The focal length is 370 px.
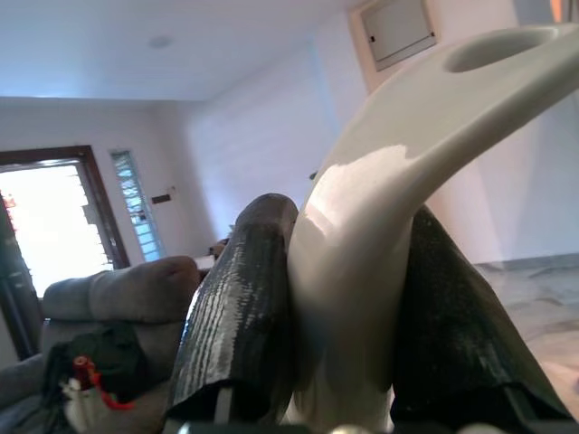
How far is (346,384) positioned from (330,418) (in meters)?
0.011

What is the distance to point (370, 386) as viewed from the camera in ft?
0.219

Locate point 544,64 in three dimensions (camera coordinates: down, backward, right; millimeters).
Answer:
(-29, -71, 50)

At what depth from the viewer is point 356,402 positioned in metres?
0.069

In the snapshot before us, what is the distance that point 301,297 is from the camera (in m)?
0.062

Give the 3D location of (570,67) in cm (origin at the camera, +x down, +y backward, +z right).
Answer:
(-2.7, -6.9, 5.3)

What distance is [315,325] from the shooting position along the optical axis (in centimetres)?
6.2

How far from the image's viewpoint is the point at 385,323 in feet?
0.204

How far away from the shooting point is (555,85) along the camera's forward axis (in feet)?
0.230

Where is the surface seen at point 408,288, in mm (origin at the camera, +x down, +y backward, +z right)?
(13, -63, 21)

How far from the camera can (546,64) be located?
0.232ft

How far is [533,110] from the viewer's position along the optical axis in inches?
2.88

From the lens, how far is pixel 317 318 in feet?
0.202

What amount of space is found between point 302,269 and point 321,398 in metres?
0.027
